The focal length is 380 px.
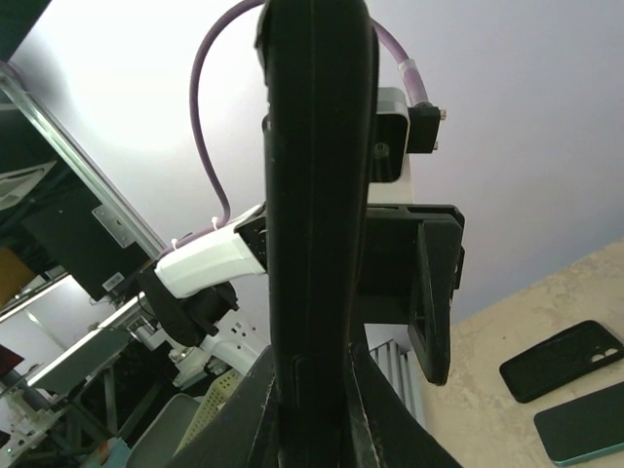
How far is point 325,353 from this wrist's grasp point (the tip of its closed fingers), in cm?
3.7

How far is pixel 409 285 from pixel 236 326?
34.6cm

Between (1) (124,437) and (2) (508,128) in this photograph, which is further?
(1) (124,437)

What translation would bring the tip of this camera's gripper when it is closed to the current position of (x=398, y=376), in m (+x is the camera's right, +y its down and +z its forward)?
(0.164, 0.243, 0.630)

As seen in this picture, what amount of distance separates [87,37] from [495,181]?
0.800 metres

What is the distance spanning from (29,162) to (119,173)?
463.1 cm

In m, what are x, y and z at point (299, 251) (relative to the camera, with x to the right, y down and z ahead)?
(-0.002, 0.003, 0.054)

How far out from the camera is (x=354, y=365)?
0.072 meters

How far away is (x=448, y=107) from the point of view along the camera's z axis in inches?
25.86

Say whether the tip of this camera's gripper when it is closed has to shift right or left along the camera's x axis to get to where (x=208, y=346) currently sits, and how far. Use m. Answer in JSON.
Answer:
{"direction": "left", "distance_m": 0.138}

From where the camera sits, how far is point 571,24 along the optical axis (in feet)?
1.936

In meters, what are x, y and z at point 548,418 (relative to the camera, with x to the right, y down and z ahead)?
(0.291, 0.230, 0.466)

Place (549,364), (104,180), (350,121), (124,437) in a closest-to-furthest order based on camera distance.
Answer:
(350,121) → (549,364) → (104,180) → (124,437)

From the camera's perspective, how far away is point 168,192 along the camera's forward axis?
0.795 m

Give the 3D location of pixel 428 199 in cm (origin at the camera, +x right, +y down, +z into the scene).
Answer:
(21.8, -6.1, 71.7)

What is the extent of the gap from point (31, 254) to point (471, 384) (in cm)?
526.0

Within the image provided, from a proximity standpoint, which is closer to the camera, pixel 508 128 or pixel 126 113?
pixel 508 128

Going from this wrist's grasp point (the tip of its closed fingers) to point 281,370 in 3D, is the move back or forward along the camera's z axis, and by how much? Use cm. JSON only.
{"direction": "back", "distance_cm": 3.2}

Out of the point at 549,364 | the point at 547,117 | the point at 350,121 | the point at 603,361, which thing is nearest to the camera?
the point at 350,121

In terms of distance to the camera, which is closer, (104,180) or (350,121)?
(350,121)

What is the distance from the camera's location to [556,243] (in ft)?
2.318

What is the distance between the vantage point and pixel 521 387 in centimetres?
52.5

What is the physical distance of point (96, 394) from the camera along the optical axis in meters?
3.319

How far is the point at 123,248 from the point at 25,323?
12.304 feet

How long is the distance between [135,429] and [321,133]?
393.5 cm

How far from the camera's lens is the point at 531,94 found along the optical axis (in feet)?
2.069

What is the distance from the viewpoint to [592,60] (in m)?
0.602
